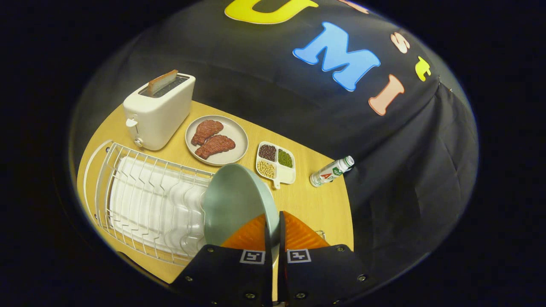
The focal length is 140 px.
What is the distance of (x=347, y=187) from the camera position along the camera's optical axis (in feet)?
2.876

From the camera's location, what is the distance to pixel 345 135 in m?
0.703

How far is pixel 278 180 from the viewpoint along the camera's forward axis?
0.427 meters

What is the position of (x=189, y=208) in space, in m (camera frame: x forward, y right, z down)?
(0.250, -0.195, 0.127)

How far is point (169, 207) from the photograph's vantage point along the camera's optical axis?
0.223m

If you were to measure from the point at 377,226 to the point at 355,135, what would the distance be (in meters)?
0.720

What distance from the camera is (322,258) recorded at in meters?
0.057

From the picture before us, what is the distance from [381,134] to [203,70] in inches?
39.15

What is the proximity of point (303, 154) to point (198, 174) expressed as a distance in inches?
16.41

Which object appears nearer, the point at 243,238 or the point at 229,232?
the point at 243,238

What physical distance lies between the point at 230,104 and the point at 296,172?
423 mm

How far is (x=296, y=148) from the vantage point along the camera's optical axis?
57.9 cm

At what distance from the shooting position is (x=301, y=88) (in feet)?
1.573

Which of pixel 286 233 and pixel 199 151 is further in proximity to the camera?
pixel 199 151

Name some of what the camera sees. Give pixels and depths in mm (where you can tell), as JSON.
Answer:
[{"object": "wooden table", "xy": [315, 204], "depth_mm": 463}, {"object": "pale green plate", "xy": [232, 200], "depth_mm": 204}, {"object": "white wire dish rack", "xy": [140, 192]}, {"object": "white toaster", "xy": [160, 111]}]

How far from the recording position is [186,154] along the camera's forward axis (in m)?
0.321

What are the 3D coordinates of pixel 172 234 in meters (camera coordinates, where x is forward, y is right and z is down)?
(0.193, -0.225, 0.188)

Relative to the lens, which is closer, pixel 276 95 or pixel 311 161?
pixel 276 95
